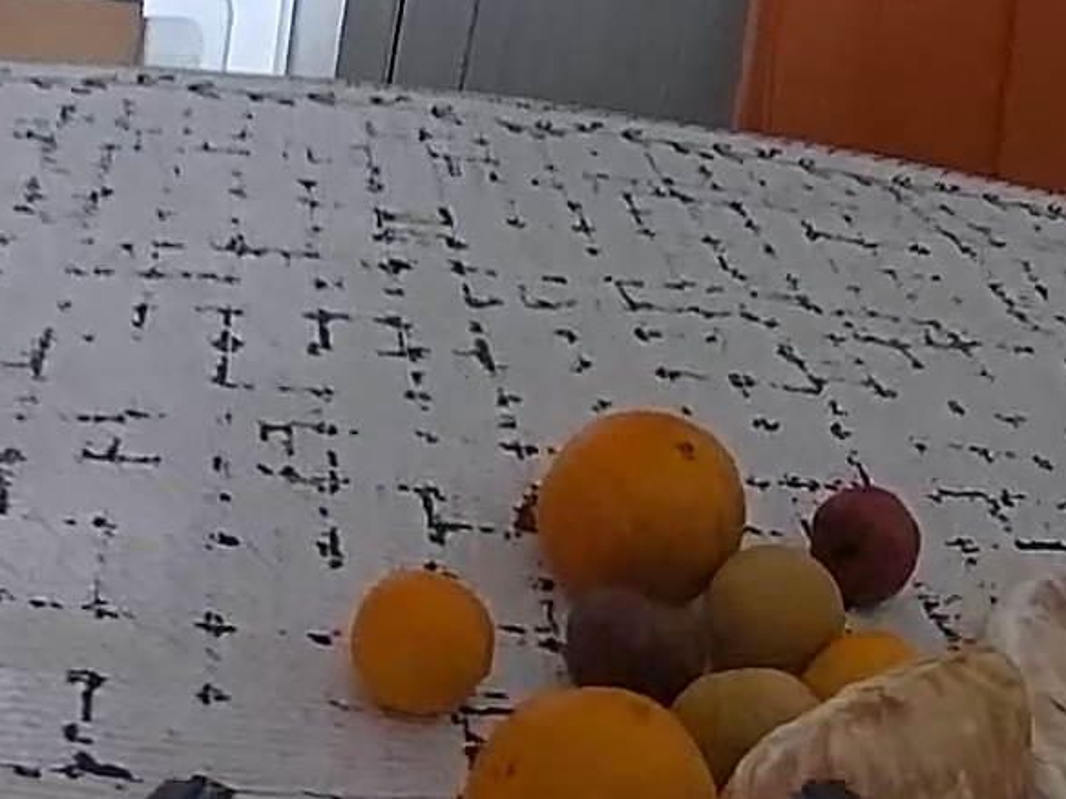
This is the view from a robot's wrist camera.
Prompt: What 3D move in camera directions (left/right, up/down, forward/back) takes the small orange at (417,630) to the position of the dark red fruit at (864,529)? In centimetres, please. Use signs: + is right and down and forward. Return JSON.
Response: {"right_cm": 9.1, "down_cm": -1.5, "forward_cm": 5.4}

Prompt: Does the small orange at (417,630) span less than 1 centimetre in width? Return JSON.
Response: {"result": false}

